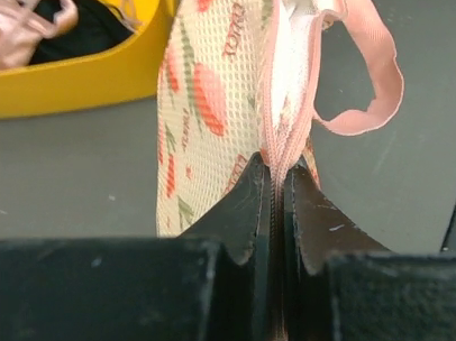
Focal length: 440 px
Does pushing the gripper 10 cm ahead make its fingertips undershoot the black garment near <99, 30>? Reply YES or NO.
YES
Which side of the black garment near <99, 30> are the gripper jaws on in the image, right or left?
right
